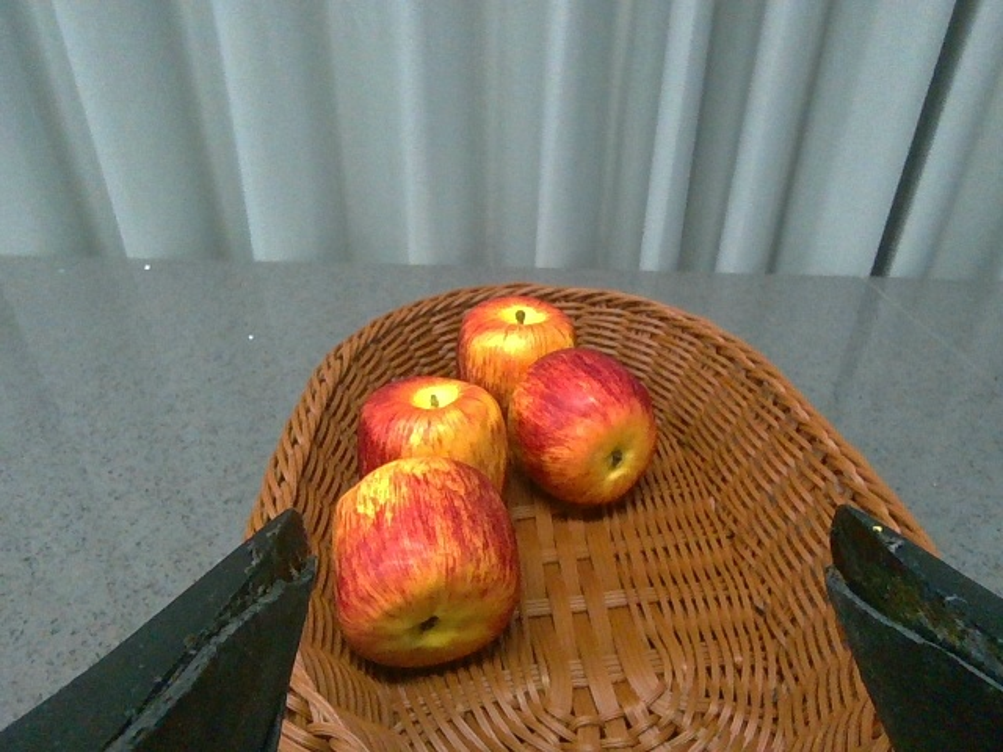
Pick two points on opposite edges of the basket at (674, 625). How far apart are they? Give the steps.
Actual span ≈ 23.9 cm
Edges: (249, 517), (912, 517)
Apparent span = 912 - 249 = 663 px
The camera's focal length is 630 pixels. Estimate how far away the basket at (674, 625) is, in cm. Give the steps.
Distance = focal length · actual span / apparent span = 630 · 23.9 / 663 = 22.7 cm
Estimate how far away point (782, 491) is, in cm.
27.9
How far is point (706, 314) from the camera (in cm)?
55.8
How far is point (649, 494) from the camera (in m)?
0.323
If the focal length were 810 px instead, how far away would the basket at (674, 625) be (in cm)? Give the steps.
Distance = focal length · actual span / apparent span = 810 · 23.9 / 663 = 29.2 cm
